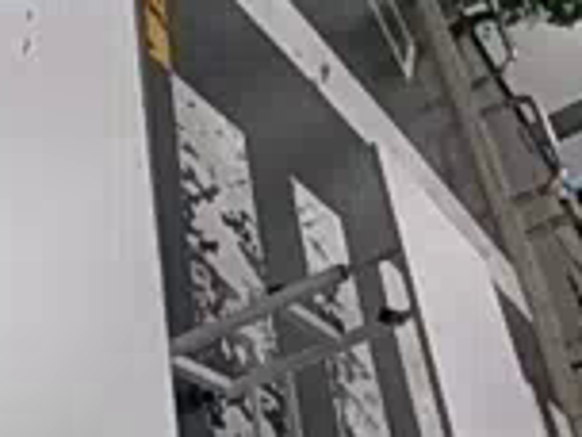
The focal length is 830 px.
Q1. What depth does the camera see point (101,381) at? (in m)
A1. About 0.567 m from the camera.

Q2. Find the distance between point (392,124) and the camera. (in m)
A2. Close to 5.108 m.

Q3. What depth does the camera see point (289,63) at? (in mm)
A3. About 3816 mm.

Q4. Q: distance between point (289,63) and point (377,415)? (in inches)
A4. They're about 66.1 in apart.

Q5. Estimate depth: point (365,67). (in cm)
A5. It's 514.9 cm away.

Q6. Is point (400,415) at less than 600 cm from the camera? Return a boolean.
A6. true

